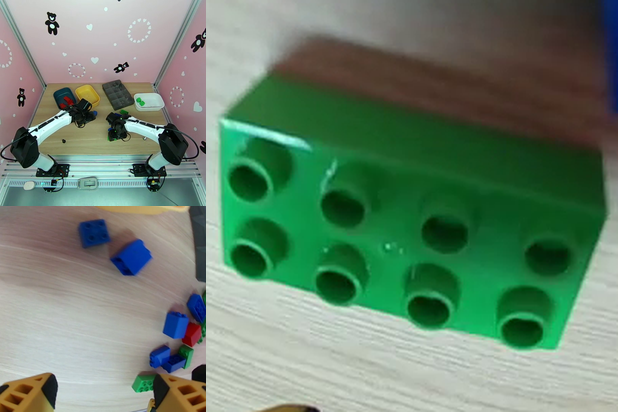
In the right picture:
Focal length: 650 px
The breadth of the green eight-stud lego at 412,235 is about 3.5 centimetres.
Taking its longest dimension, the green eight-stud lego at 412,235 measures about 6.0 centimetres.
